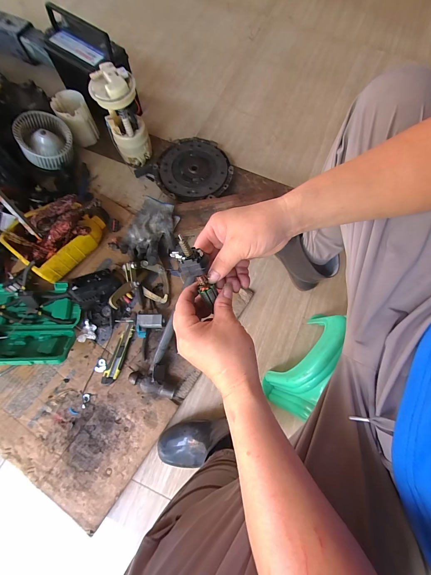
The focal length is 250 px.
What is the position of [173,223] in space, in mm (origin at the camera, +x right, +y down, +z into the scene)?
(-119, -183, 723)

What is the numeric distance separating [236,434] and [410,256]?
317 mm

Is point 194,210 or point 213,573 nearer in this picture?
point 213,573

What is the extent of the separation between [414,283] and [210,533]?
38.2cm

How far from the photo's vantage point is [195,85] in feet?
3.283

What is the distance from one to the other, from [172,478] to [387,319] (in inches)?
23.61

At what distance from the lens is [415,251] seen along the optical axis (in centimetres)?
33.7

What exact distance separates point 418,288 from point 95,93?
0.848 metres

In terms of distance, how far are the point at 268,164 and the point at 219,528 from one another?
0.939 meters

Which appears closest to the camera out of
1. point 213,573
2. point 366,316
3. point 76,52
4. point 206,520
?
point 213,573

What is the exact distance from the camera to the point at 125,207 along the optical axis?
2.710ft

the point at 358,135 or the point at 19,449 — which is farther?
the point at 19,449

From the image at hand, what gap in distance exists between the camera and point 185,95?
3.176 feet

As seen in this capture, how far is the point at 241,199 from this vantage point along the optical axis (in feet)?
2.577

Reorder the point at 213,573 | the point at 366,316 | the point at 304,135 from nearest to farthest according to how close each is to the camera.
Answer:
the point at 213,573 → the point at 366,316 → the point at 304,135

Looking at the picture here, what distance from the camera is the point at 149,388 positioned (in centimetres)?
62.7

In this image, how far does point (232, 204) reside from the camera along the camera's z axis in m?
0.783

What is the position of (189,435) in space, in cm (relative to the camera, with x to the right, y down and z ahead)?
(-6.2, 34.7, 59.6)

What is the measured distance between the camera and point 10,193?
73.6 cm

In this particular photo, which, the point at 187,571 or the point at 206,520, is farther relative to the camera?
the point at 206,520

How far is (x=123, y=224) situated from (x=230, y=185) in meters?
0.378

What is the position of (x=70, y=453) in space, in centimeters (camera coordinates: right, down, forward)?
(-35.6, 40.7, 62.4)

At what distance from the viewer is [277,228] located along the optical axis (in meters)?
0.282
